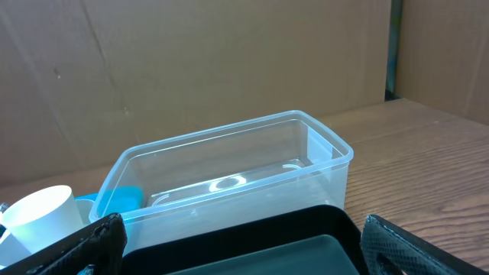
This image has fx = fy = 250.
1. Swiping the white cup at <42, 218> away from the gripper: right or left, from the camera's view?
Left
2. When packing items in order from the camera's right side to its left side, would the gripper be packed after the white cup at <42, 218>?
No
